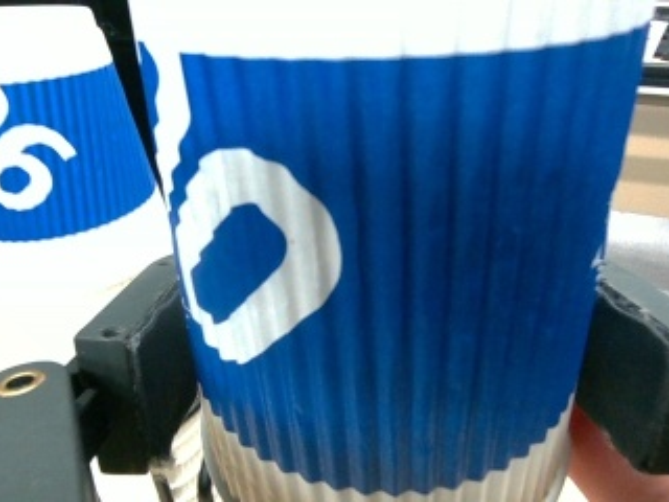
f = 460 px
1. Work out how far the spot at pixel (88, 193) is from the spot at pixel (126, 304). Report lengths in cm. A rough figure will do.
About 11 cm.
2. what is distance of the spot at pixel (63, 285) to the camera
Report lengths in cm. A rough figure will do.
About 17 cm.
3. From the camera, how far is the spot at pixel (126, 304) (cm)? A rough figure will do.
About 8 cm.
4. Report the depth value at the spot at pixel (88, 193). Report lengths in cm. A rough figure will do.
About 16 cm.
